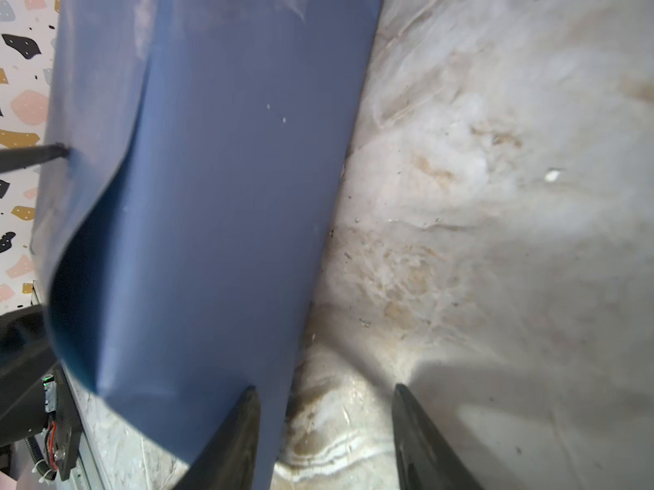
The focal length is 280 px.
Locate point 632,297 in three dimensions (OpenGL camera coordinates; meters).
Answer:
(0.075, -0.012, -0.068)

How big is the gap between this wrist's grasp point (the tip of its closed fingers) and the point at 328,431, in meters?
0.035

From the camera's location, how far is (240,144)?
0.082 metres

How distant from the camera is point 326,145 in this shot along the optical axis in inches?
4.24

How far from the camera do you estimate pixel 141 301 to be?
72mm

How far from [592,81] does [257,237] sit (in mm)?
104

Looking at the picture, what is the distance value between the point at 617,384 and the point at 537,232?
0.128 ft

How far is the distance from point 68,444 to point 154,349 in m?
0.394

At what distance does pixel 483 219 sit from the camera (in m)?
0.088

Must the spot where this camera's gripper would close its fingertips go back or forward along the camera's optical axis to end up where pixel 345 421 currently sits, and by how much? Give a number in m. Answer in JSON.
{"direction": "forward", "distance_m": 0.019}

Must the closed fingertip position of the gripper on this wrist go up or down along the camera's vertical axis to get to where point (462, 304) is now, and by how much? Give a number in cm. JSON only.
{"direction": "up", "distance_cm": 3.1}

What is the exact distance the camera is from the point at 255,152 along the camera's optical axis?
0.281ft

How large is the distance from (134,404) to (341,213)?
91mm

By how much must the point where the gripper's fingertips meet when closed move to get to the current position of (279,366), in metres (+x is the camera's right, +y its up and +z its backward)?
(-0.018, 0.003, -0.017)

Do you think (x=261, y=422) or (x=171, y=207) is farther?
(x=261, y=422)

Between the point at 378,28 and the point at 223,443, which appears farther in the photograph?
the point at 378,28

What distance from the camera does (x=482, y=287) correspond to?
8.7cm

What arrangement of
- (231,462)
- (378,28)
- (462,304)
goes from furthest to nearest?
(378,28) > (462,304) > (231,462)

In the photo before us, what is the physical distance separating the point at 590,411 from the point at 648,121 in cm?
7.0

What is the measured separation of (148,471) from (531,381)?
271 millimetres

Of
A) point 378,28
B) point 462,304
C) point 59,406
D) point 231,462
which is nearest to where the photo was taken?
point 231,462

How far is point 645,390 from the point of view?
66 mm

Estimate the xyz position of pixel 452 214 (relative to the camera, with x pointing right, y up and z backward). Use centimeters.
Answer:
(4.3, 1.0, -9.3)

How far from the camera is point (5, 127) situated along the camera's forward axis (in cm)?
47.8

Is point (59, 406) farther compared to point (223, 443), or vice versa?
point (59, 406)

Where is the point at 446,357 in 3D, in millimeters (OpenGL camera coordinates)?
(40, -35, -92)

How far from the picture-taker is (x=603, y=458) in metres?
0.069
